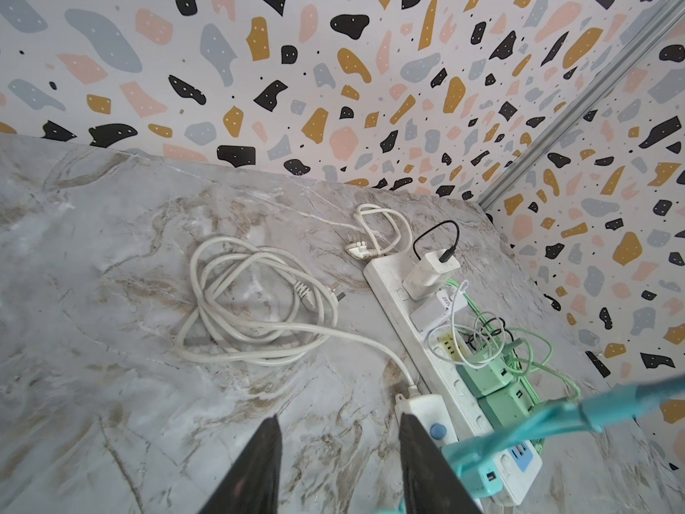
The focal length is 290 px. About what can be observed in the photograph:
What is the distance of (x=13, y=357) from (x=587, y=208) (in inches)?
35.79

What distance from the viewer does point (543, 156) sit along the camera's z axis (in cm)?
70.2

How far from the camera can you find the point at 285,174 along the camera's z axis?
0.50m

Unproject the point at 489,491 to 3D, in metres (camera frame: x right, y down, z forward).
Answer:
(0.122, 0.181, 0.232)

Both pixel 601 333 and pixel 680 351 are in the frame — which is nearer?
pixel 680 351

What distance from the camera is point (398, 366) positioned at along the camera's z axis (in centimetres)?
35.4

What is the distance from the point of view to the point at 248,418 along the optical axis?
0.816 ft

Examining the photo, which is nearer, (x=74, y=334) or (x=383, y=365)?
(x=74, y=334)

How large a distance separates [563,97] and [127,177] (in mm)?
800

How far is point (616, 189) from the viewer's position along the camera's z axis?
1.976 feet

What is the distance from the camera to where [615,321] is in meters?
0.61

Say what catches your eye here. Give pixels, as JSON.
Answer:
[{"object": "coiled white power cord", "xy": [247, 303]}]

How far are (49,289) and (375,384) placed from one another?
315 millimetres

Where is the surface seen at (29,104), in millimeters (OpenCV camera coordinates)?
(-326, -149, 304)

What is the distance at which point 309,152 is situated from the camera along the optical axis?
0.49m

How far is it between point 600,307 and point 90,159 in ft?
3.03

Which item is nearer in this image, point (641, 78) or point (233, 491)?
point (233, 491)

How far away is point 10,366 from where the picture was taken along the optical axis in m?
0.20
